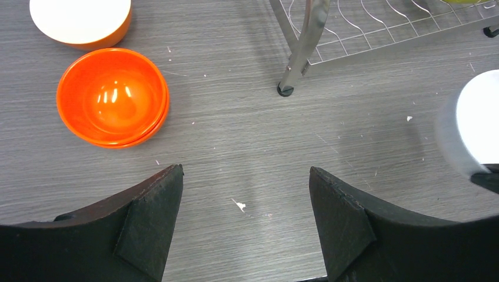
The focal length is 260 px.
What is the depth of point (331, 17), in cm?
40.5
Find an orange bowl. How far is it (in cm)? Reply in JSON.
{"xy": [113, 96], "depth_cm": 29.7}
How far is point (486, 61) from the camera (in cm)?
41.1
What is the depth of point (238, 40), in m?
0.381
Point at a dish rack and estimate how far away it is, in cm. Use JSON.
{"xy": [373, 27], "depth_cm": 40.7}
